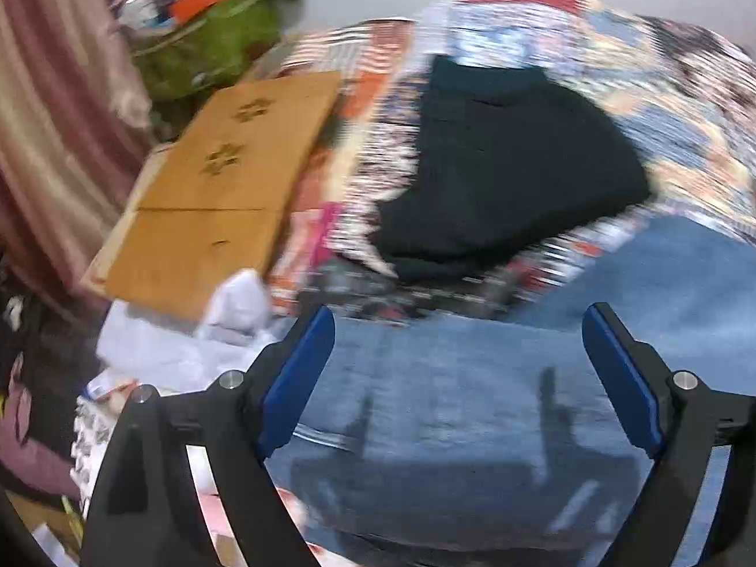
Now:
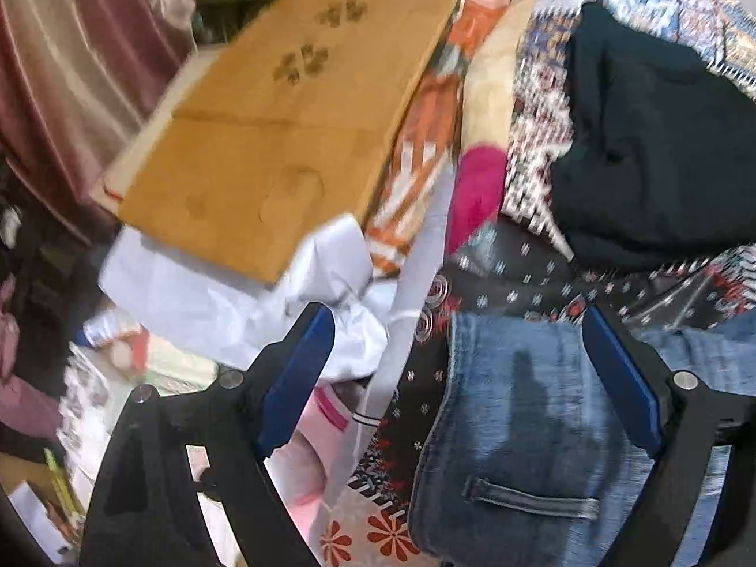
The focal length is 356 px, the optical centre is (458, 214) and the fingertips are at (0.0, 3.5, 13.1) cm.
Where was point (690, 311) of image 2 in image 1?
[495, 304]
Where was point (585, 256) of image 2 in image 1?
[406, 273]
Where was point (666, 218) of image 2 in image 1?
[458, 230]
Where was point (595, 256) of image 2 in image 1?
[414, 272]
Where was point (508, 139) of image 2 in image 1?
[344, 195]
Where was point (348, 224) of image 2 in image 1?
[246, 275]
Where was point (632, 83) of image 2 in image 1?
[449, 121]
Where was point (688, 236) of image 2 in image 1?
[484, 240]
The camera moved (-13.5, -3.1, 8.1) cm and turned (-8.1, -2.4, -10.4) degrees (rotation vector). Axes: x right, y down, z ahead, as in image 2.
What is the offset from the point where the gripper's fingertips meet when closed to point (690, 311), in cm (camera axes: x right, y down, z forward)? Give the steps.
In image 1: (495, 304)
Lens distortion: too large to triangulate
Estimated depth: about 21.6 cm
Right of the camera: about 17.2 cm
Down from the camera: about 7.2 cm
From the fingertips = (right, down, depth) - fingertips = (17.2, 7.2, 21.6) - (0.0, 3.5, 13.1) = (17.2, 3.7, 8.5) cm
Is that point where the fingertips would close? no
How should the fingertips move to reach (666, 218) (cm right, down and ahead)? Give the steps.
In image 1: (458, 230)
Lens distortion: too large to triangulate
Estimated depth: about 22.5 cm
Right of the camera: about 15.0 cm
Down from the camera: about 0.3 cm
From the fingertips = (right, down, depth) - fingertips = (15.0, 0.3, 22.5) - (0.0, 3.5, 13.1) = (15.0, -3.2, 9.4) cm
Is that point where the fingertips would close? no
